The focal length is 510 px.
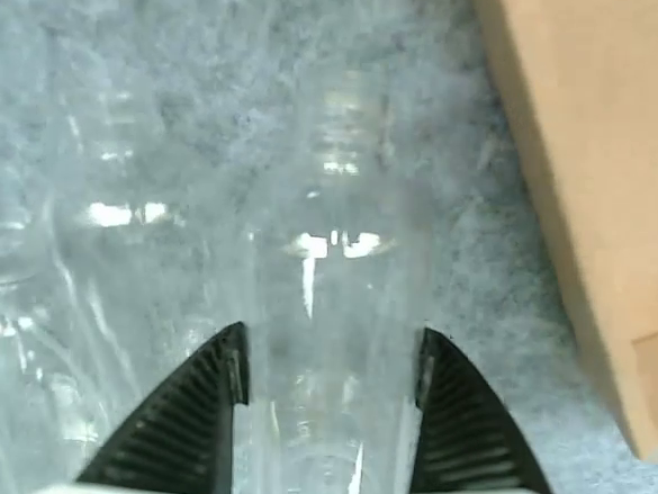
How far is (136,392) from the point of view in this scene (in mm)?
180

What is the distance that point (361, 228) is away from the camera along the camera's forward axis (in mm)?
133

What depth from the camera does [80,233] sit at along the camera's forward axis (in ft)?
0.477

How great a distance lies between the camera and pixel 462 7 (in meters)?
0.110

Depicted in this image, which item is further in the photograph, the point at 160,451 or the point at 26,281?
the point at 26,281

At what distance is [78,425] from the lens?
0.191 metres

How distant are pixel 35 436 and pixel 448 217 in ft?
0.573

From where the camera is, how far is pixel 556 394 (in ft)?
0.575

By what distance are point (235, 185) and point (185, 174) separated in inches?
0.52

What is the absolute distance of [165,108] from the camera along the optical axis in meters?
0.125

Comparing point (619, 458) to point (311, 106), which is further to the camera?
point (619, 458)

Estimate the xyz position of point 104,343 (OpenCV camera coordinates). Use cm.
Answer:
(-7.4, 3.2, 16.8)

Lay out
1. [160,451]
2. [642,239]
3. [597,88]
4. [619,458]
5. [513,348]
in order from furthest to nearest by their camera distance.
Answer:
[619,458]
[513,348]
[642,239]
[597,88]
[160,451]

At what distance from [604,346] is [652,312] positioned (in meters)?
0.058

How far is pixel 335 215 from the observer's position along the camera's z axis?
131 millimetres

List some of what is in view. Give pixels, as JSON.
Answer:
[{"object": "bottle neck-out", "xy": [335, 261]}]

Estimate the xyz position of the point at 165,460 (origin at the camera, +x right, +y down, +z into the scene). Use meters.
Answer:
(-0.027, 0.035, 0.084)

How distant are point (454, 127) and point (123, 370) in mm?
134
